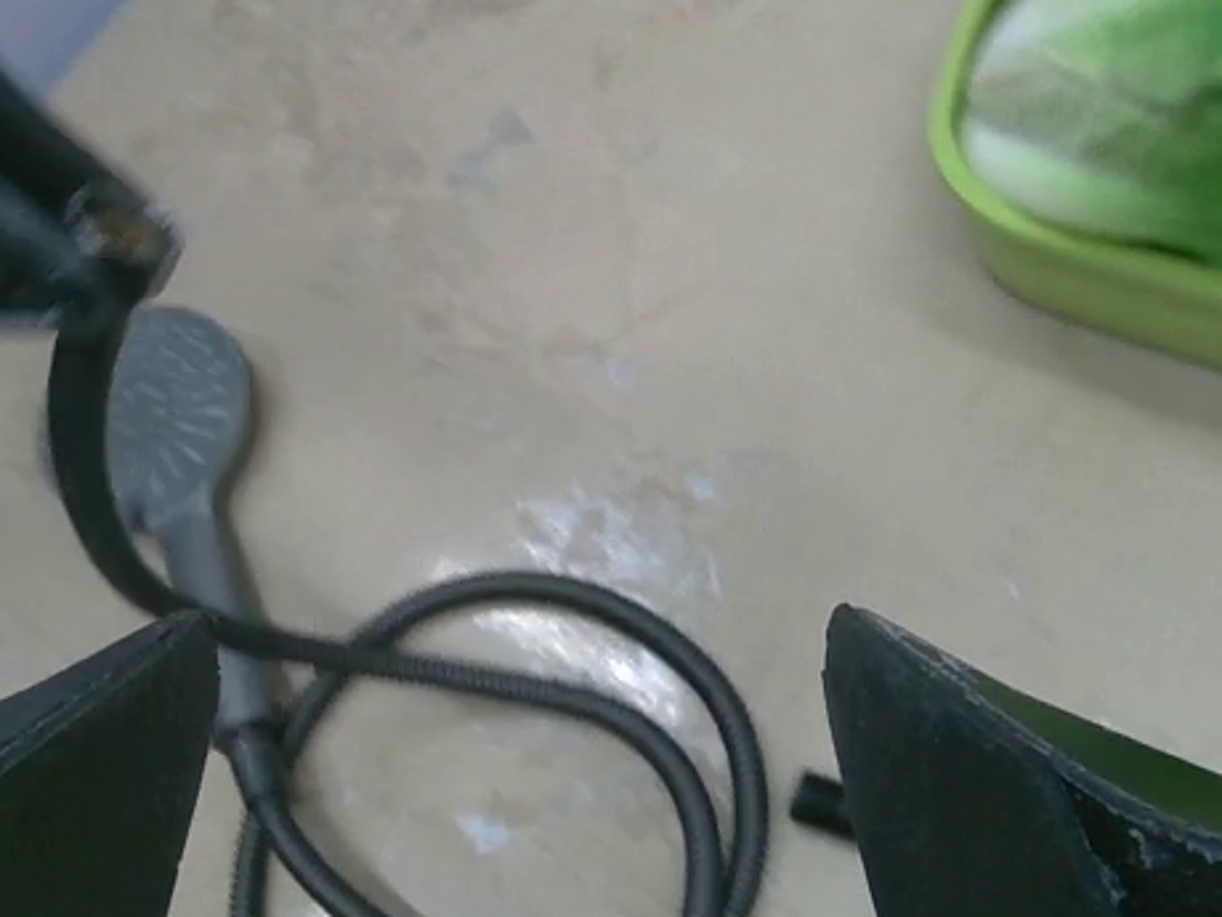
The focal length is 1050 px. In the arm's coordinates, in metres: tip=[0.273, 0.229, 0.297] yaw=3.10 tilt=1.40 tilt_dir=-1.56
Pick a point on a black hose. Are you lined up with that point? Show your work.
Black hose: at (721, 889)
Spot straight below the gripper: (746, 906)
Offset right in the image ≈ -0.007 m
Offset up in the image ≈ 0.006 m
Image right, in the arm's axes = (cos(yaw), sin(yaw)) = (cos(3.10), sin(3.10)) = (-0.999, 0.042)
Image up, in the arm's axes = (-sin(yaw), cos(yaw)) = (-0.042, -0.999)
Move = offset right * image right + offset up * image up = -0.007 * (-0.999, 0.042) + 0.006 * (-0.042, -0.999) = (0.007, -0.006) m
Target = tip + move = (0.273, 0.229) + (0.007, -0.006) = (0.280, 0.223) m
Length of the move = sqrt(0.007^2 + (-0.006)^2) = 0.009 m
Lined up (within 0.02 m)? 0.009 < 0.02, so yes
